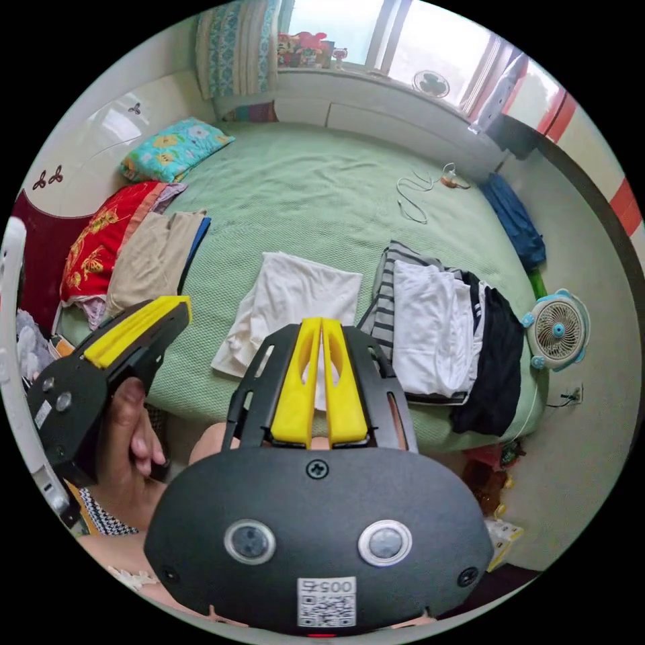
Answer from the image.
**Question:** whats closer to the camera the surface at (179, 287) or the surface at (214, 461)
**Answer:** Weighing the surface at (179, 287) against the surface at (214, 461) for camera distance, the nearer is the surface at (214, 461).

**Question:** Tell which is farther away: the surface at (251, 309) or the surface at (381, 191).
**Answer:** Comparing how far the surface at (251, 309) and the surface at (381, 191) are from the camera, the farther is the surface at (381, 191).

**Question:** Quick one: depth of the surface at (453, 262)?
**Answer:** In this image, the depth of the surface at (453, 262) is roughly 49.4 cm.

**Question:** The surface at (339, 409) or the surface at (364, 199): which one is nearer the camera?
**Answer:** Of the surface at (339, 409) and the surface at (364, 199), nearest the camera position is the surface at (339, 409).

